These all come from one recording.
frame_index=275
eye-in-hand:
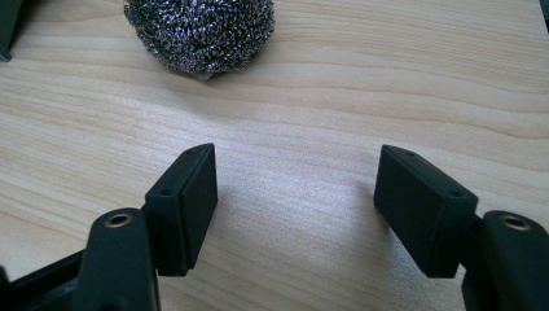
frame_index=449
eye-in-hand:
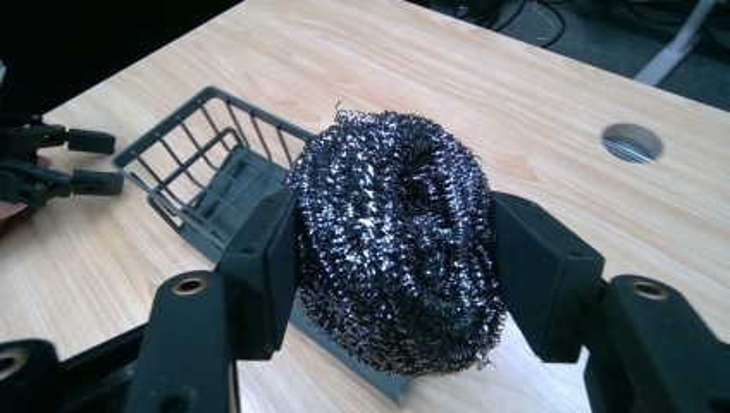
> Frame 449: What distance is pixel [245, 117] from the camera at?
411 millimeters.
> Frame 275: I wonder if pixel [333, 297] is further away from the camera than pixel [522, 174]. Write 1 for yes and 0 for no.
0
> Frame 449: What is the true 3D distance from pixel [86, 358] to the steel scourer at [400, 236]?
64 millimeters.
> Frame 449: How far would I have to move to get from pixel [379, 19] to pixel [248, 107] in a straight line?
304 millimeters.
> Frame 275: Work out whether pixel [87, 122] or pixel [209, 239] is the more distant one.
Pixel [87, 122].
